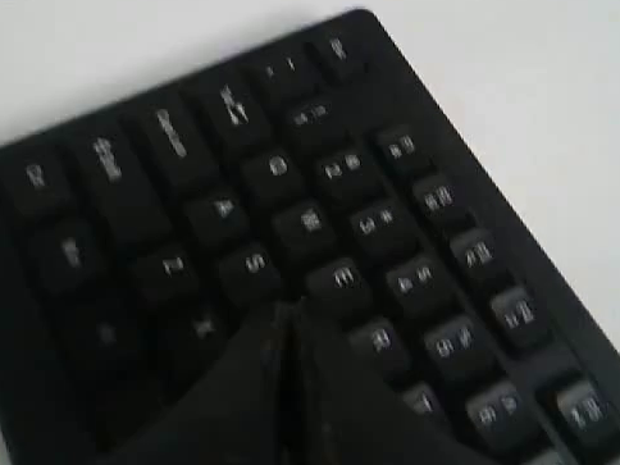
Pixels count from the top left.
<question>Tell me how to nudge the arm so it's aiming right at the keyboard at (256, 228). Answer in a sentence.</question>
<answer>For a straight-on approach to the keyboard at (256, 228), shift the end effector 0.3 in to the left and 0.3 in up.</answer>
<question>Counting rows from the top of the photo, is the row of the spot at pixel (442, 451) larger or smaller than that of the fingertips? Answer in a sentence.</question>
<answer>The row number is larger for the spot at pixel (442, 451).</answer>
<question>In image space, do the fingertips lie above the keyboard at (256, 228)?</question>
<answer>No.</answer>
